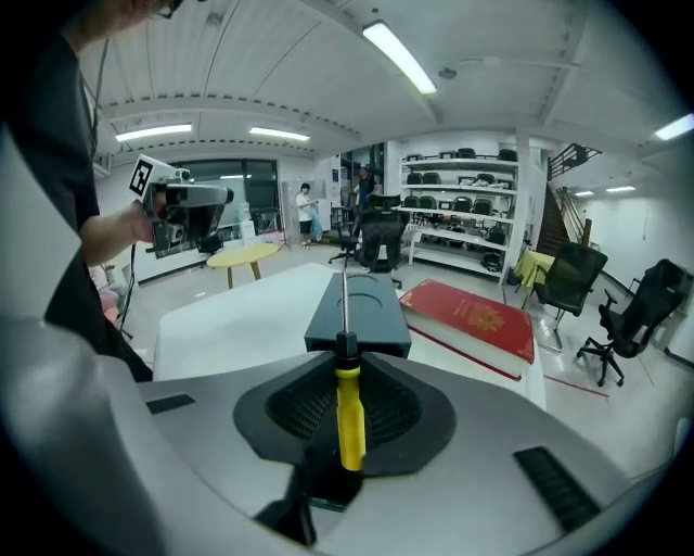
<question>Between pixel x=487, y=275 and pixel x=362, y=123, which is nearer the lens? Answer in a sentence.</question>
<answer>Comparing pixel x=362, y=123 with pixel x=487, y=275, the nearer to the camera is pixel x=487, y=275.</answer>
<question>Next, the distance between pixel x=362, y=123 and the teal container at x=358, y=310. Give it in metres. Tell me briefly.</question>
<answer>Straight-line distance, pixel x=362, y=123 to the teal container at x=358, y=310: 4.19 metres.</answer>
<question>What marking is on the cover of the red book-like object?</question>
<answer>a gold emblem</answer>
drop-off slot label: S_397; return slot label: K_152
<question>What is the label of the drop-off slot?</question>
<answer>S_397</answer>
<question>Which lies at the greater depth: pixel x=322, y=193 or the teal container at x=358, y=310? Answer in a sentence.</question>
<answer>Of pixel x=322, y=193 and the teal container at x=358, y=310, the one with the larger depth is pixel x=322, y=193.</answer>
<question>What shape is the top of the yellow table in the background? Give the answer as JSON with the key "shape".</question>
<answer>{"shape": "round"}</answer>
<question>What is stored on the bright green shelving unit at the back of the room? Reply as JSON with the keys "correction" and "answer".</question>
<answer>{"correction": "The shelving unit is white, not green.", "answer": "Rows of mostly dark items"}</answer>
